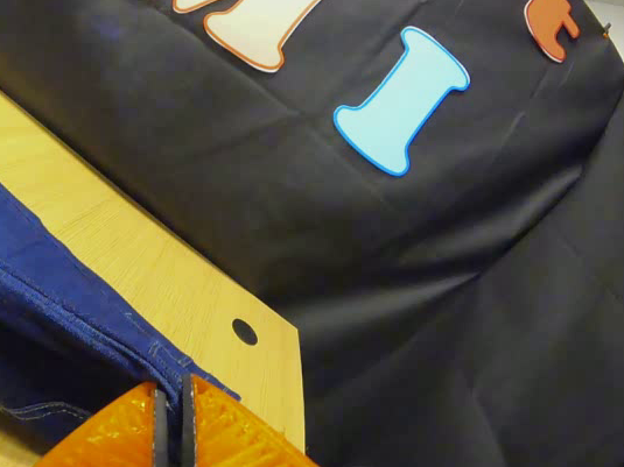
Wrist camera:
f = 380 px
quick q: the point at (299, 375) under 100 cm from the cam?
yes
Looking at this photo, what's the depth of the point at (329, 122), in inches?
Estimated at 23.2 in.
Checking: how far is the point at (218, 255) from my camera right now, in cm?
About 67.3 cm.
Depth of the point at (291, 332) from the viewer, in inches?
The camera is 29.0 in from the point at (291, 332).
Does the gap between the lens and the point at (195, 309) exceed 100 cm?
no
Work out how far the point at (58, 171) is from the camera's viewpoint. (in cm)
It's roughly 45.1 cm from the lens.
